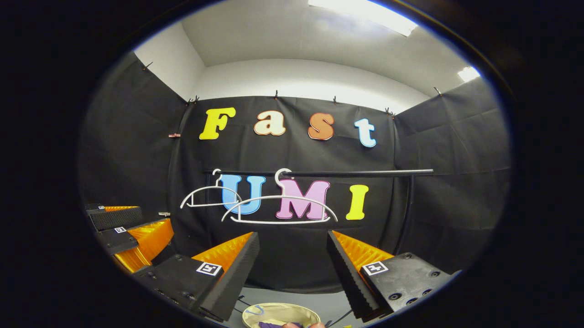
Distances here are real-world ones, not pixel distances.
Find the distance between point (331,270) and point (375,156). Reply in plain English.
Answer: The distance from point (331,270) to point (375,156) is 109.0 cm.
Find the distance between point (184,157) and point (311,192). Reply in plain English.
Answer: The distance from point (184,157) to point (311,192) is 98.3 cm.
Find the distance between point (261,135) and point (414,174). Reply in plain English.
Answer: The distance from point (261,135) to point (414,174) is 93.2 cm.
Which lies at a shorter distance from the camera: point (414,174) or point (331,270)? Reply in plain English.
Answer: Comparing point (414,174) and point (331,270), the smaller distance from the camera belongs to point (414,174).
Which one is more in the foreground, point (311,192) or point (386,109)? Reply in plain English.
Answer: The nearer to the camera, of point (311,192) and point (386,109), is point (311,192).
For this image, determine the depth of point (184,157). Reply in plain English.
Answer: Point (184,157) lies at roughly 87.2 cm from the camera.
